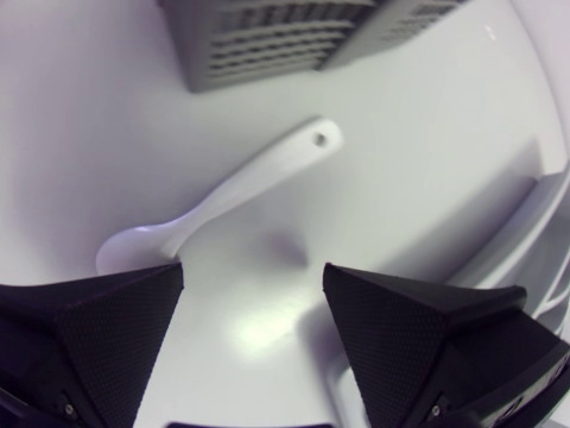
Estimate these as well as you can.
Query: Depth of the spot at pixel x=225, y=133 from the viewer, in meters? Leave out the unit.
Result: 0.115
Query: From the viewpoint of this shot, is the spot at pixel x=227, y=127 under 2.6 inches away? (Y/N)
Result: N
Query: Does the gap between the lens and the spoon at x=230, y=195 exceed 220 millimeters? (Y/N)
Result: N
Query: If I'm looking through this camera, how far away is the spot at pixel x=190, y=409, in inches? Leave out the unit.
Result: 4.5
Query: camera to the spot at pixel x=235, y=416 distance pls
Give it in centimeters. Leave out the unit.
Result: 12.1
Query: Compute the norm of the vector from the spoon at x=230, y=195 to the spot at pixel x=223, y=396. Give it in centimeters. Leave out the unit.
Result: 10.7
